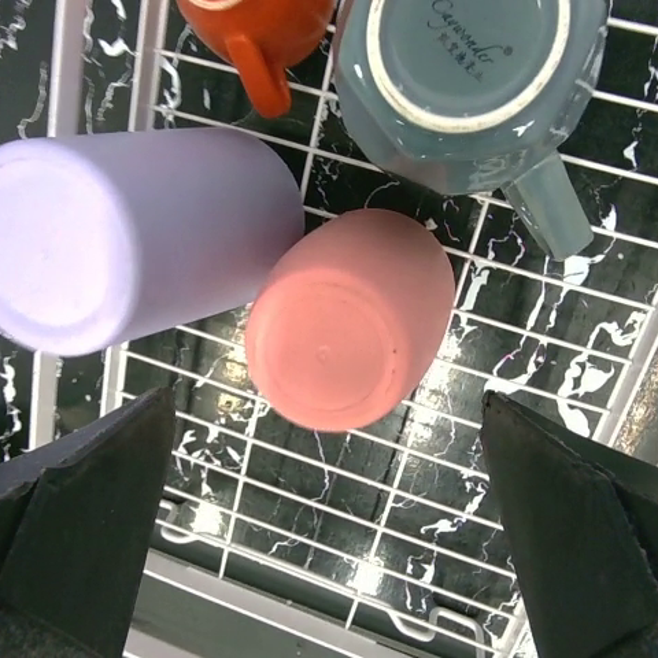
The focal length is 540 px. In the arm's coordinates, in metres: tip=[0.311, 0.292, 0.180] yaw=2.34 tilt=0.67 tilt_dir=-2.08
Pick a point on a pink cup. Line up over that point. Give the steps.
Pink cup: at (346, 322)
Spot straight below the gripper: (335, 388)
Error right in the image ≈ 0.003 m
Error up in the image ≈ 0.021 m
Image right, in the arm's axes = (cos(yaw), sin(yaw)) = (cos(2.34), sin(2.34)) = (-0.696, 0.718)
Image up, in the arm's axes = (-sin(yaw), cos(yaw)) = (-0.718, -0.696)
Move = error right × image right + error up × image up = 0.003 × (-0.696, 0.718) + 0.021 × (-0.718, -0.696) = (-0.017, -0.012) m
New position = tip + move = (0.311, 0.292) + (-0.017, -0.012) = (0.294, 0.280) m
Distance to move = √((-0.017)² + (-0.012)²) = 0.021 m
Lined up to begin with (within 0.02 m)? 0.021 ≥ 0.02, so no
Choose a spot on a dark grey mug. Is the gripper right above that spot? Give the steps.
Dark grey mug: at (469, 82)
Spot straight below the gripper: (335, 388)
Error right in the image ≈ 0.035 m
Error up in the image ≈ 0.083 m
Image right, in the arm's axes = (cos(yaw), sin(yaw)) = (cos(2.34), sin(2.34)) = (-0.696, 0.718)
Image up, in the arm's axes = (-sin(yaw), cos(yaw)) = (-0.718, -0.696)
Move = error right × image right + error up × image up = 0.035 × (-0.696, 0.718) + 0.083 × (-0.718, -0.696) = (-0.084, -0.033) m
New position = tip + move = (0.311, 0.292) + (-0.084, -0.033) = (0.227, 0.259) m
Distance to move = √((-0.084)² + (-0.033)²) = 0.090 m
Lined up (within 0.02 m)? 0.090 ≥ 0.02, so no
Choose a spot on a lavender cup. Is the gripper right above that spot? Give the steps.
Lavender cup: at (121, 233)
Spot straight below the gripper: (335, 388)
Error right in the image ≈ -0.052 m
Error up in the image ≈ 0.047 m
Image right, in the arm's axes = (cos(yaw), sin(yaw)) = (cos(2.34), sin(2.34)) = (-0.696, 0.718)
Image up, in the arm's axes = (-sin(yaw), cos(yaw)) = (-0.718, -0.696)
Move = error right × image right + error up × image up = -0.052 × (-0.696, 0.718) + 0.047 × (-0.718, -0.696) = (0.002, -0.070) m
New position = tip + move = (0.311, 0.292) + (0.002, -0.070) = (0.313, 0.222) m
Distance to move = √(0.002² + (-0.070)²) = 0.070 m
Lined up (within 0.02 m)? 0.070 ≥ 0.02, so no
